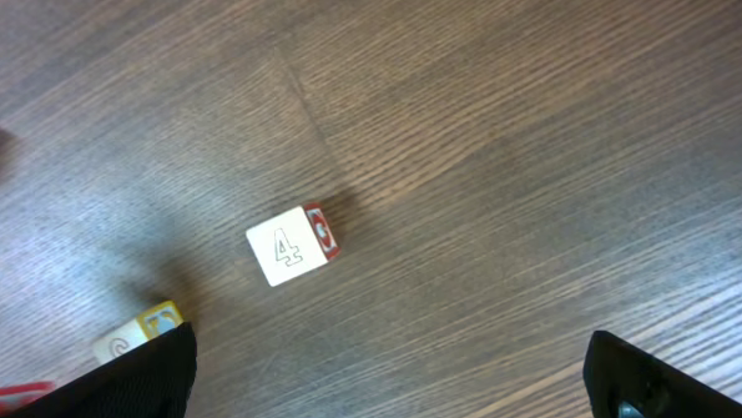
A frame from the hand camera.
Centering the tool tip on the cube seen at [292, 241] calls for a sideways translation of two inches to the left.
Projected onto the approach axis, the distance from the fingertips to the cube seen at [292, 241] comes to four inches.
